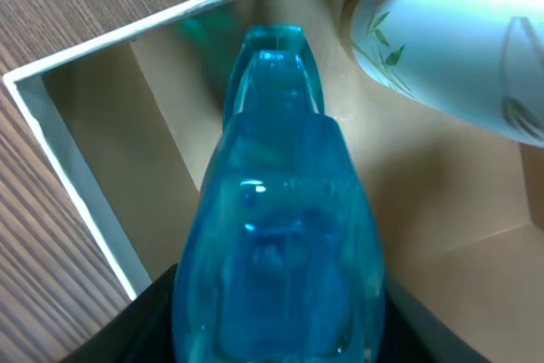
Which sideways direction should the gripper take to stay clear of the box located at [527, 231]? Answer: Left
To get the box located at [527, 231] over to the blue bottle located at [278, 296], would it have to move closer to the camera or farther from the camera? Answer: Closer
In relation to the blue bottle located at [278, 296], is the box located at [527, 231] right or left in the image? Answer: Right
